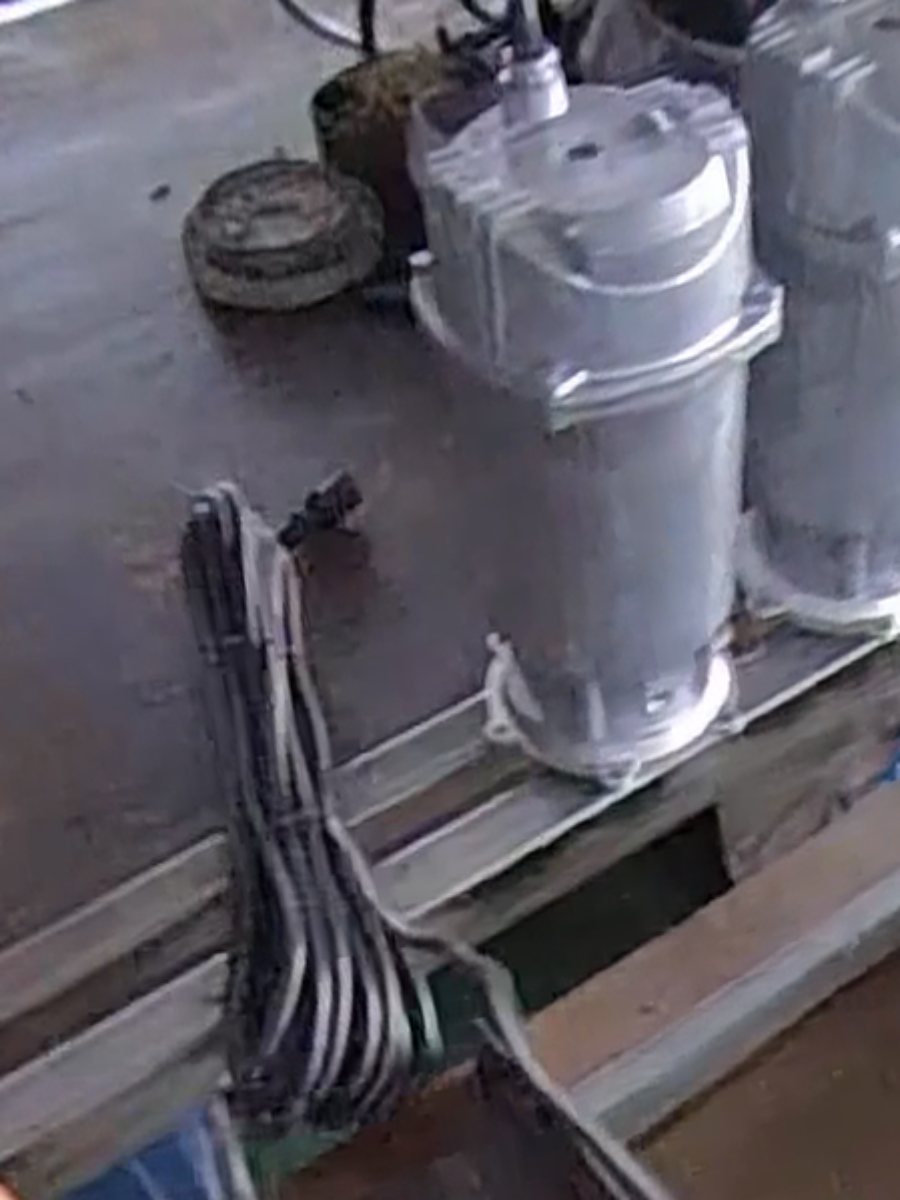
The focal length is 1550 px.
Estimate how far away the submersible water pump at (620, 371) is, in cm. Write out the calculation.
Edge pixels: (551, 51), (680, 755)
Real size ≈ 31.8 cm
Size in pixels = √((680 - 551)² + (755 - 51)²) = 716 px
Depth = focal length · real size / size in pixels = 1550 · 31.8 / 716 = 68.8 cm
